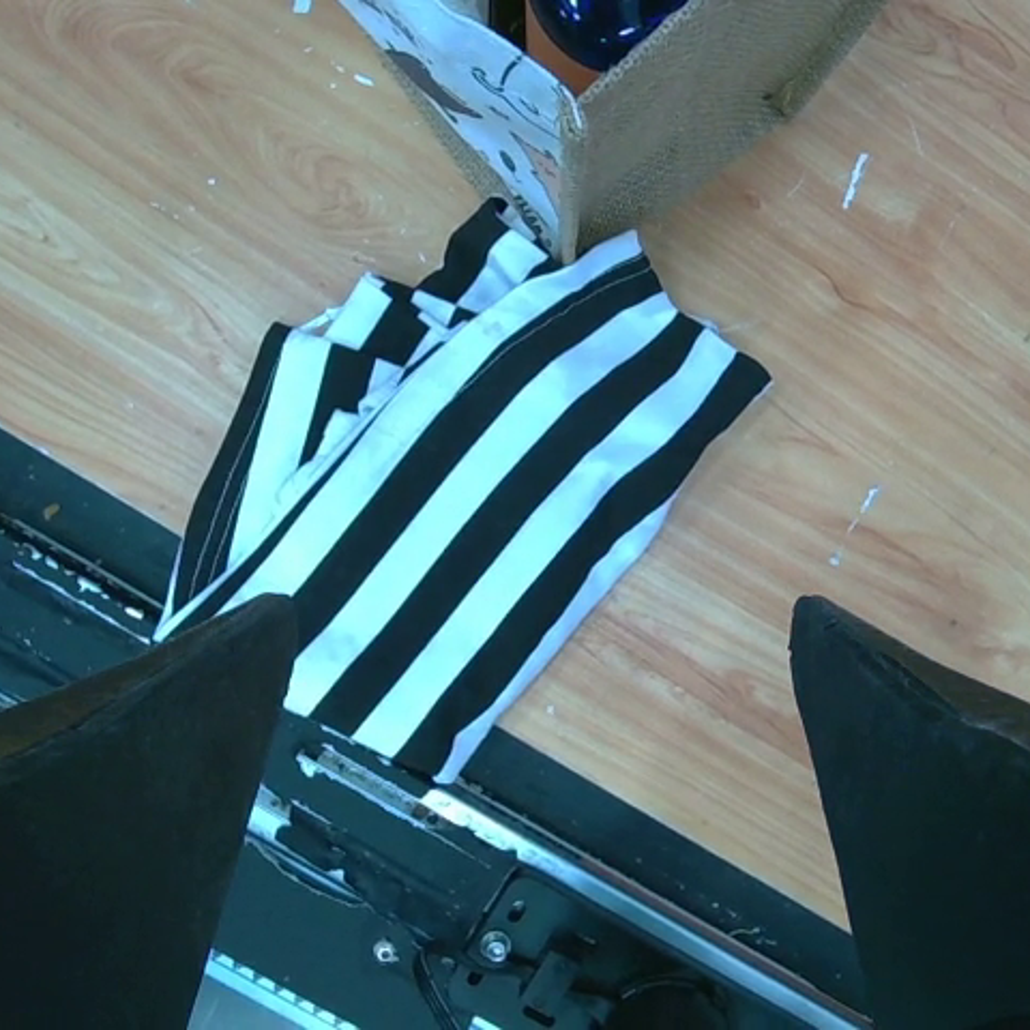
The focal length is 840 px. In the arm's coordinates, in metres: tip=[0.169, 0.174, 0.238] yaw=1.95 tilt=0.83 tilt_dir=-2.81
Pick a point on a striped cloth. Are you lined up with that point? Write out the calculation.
Striped cloth: pixel (455, 455)
Where the gripper would land, going straight down: (530, 538)
Gap right in the image ≈ -0.031 m
Gap up in the image ≈ 0.035 m
Image right, in the arm's axes = (cos(yaw), sin(yaw)) = (cos(1.95), sin(1.95)) = (-0.370, 0.929)
Image up, in the arm's axes = (-sin(yaw), cos(yaw)) = (-0.929, -0.370)
Move = gap right · image right + gap up · image up = -0.031 · (-0.370, 0.929) + 0.035 · (-0.929, -0.370) = (-0.021, -0.042) m
Goal = tip + move = (0.169, 0.174) + (-0.021, -0.042) = (0.148, 0.132) m
Distance to move = √((-0.021)² + (-0.042)²) = 0.047 m
Lined up (within 0.02 m)? 0.047 ≥ 0.02, so no
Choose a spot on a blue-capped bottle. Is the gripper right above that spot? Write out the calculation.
Blue-capped bottle: pixel (578, 37)
Where the gripper would land, going straight down: (530, 538)
Gap right in the image ≈ 0.012 m
Gap up in the image ≈ 0.150 m
Image right, in the arm's axes = (cos(yaw), sin(yaw)) = (cos(1.95), sin(1.95)) = (-0.370, 0.929)
Image up, in the arm's axes = (-sin(yaw), cos(yaw)) = (-0.929, -0.370)
Move = gap right · image right + gap up · image up = 0.012 · (-0.370, 0.929) + 0.150 · (-0.929, -0.370) = (-0.144, -0.044) m
Goal = tip + move = (0.169, 0.174) + (-0.144, -0.044) = (0.025, 0.130) m
Distance to move = √((-0.144)² + (-0.044)²) = 0.151 m
Lined up (within 0.02 m)? 0.151 ≥ 0.02, so no
